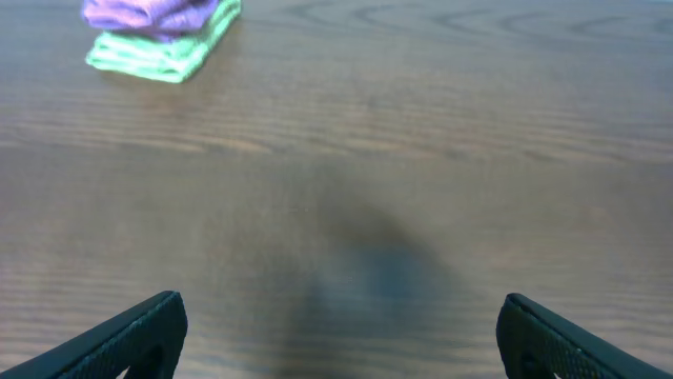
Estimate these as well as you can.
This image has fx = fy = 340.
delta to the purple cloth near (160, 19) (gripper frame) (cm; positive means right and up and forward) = (-17.3, +7.7, +29.6)
